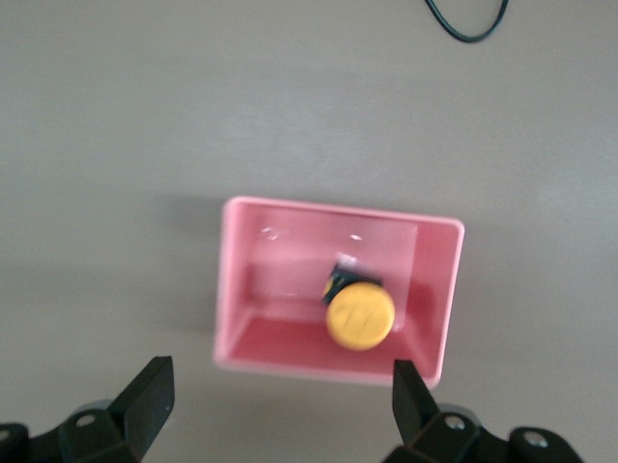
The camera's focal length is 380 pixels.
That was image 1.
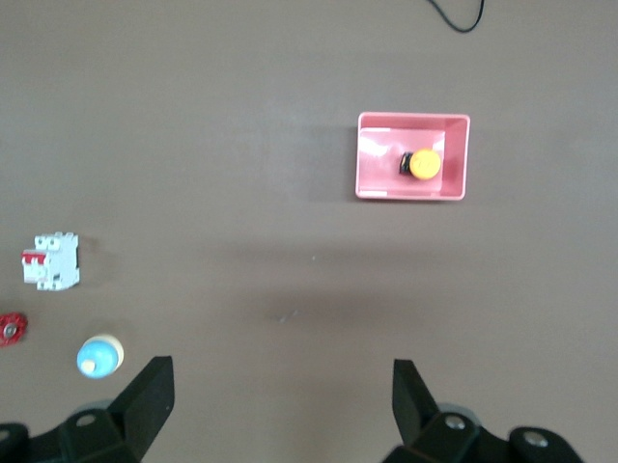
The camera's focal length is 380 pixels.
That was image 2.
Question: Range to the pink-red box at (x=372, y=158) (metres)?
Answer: Looking through the camera, the pink-red box at (x=372, y=158) is about 0.555 meters away.

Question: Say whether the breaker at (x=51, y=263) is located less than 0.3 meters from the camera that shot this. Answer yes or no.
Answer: no

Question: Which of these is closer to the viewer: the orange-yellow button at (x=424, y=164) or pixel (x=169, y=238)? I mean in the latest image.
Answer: Of the orange-yellow button at (x=424, y=164) and pixel (x=169, y=238), nearest the camera position is the orange-yellow button at (x=424, y=164).

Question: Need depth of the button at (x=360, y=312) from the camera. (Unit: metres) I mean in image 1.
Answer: The distance from the camera to the button at (x=360, y=312) is 0.225 meters.

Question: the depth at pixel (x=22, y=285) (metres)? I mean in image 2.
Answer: The distance between the camera and pixel (x=22, y=285) comes out to 0.588 meters.

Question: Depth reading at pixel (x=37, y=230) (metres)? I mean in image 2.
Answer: The distance from the camera to pixel (x=37, y=230) is 0.577 meters.

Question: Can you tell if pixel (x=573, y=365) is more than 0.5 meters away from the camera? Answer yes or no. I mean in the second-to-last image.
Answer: no

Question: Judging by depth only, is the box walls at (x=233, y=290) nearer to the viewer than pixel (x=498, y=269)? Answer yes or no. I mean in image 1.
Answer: yes

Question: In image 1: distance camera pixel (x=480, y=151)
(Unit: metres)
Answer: The camera is separated from pixel (x=480, y=151) by 0.288 meters.

